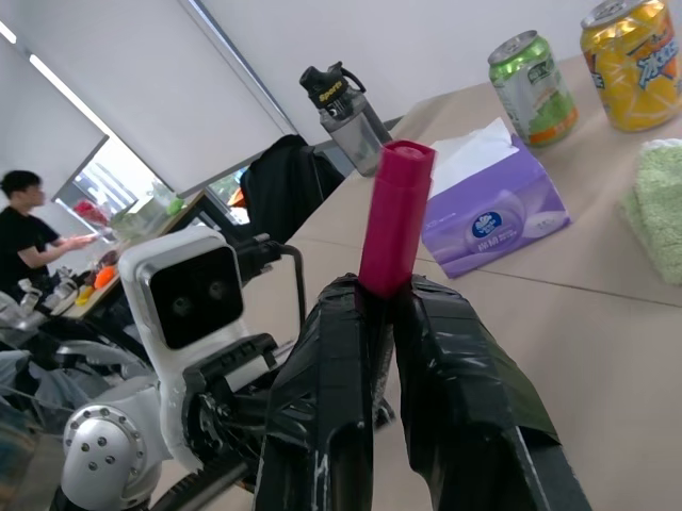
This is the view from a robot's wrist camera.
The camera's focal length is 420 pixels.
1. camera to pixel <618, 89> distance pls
36.4 centimetres
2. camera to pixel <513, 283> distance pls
36.1 centimetres
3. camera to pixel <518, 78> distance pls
42.0 centimetres
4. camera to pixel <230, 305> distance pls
20.1 centimetres
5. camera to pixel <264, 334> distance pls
20.3 centimetres
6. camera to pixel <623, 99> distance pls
36.8 centimetres
